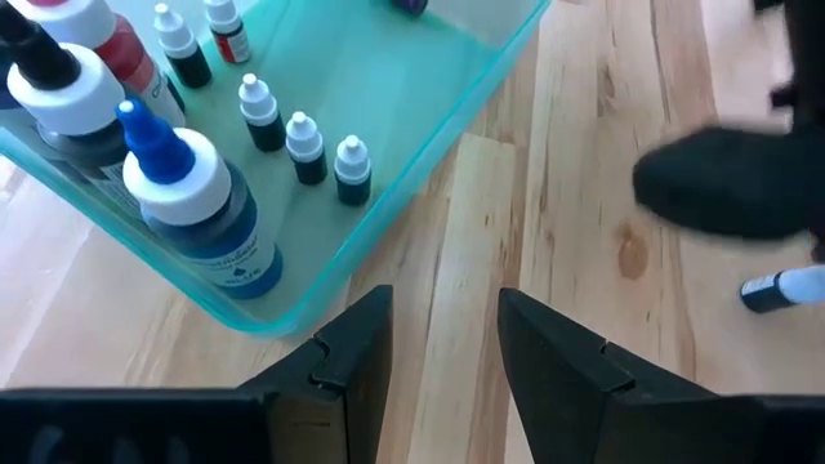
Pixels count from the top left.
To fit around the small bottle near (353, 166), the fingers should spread 2 cm.
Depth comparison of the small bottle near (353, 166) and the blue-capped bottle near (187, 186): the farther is the small bottle.
